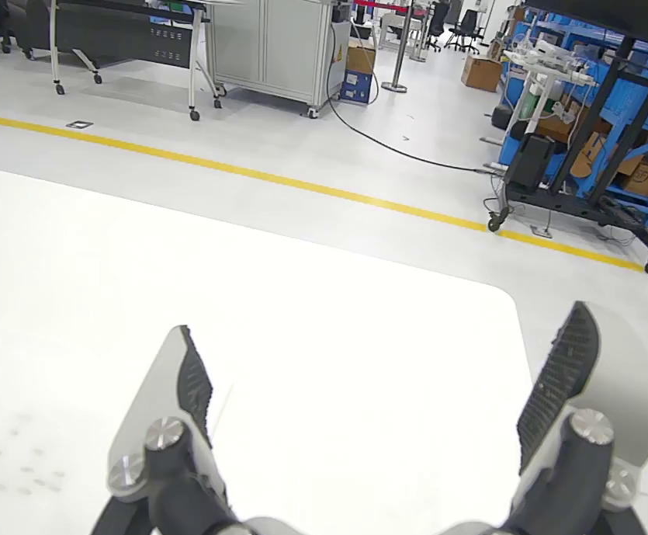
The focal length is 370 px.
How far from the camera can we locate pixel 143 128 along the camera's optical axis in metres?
2.64

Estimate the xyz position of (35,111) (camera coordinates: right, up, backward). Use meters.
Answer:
(-2.001, 1.086, -2.672)

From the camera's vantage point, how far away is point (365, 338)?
385 millimetres

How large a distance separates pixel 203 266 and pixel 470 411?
326 mm

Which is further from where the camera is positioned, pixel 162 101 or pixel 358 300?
pixel 162 101

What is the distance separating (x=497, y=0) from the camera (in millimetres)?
5277

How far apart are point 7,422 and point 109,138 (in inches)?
103.70

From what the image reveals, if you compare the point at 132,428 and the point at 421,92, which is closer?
the point at 132,428

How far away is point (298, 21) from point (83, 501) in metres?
3.54

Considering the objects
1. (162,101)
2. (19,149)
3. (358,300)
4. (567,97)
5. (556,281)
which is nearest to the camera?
(358,300)

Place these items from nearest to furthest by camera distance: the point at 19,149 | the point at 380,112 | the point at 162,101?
the point at 19,149, the point at 162,101, the point at 380,112

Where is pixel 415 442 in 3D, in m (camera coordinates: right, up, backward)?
(0.079, -0.149, -0.303)

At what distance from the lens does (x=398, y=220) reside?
2111 mm

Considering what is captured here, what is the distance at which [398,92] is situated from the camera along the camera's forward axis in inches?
164.85

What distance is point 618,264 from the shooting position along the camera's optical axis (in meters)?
2.02

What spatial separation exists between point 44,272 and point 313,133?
2.75 metres

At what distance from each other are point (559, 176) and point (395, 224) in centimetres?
110.2

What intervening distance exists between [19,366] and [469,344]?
430 mm

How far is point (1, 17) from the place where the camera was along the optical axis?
147.41 inches

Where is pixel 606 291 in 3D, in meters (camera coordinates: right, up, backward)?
(1.466, -0.113, -1.803)

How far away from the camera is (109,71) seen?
3.52m

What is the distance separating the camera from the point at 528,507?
0.06 meters

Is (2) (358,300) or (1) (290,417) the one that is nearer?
(1) (290,417)
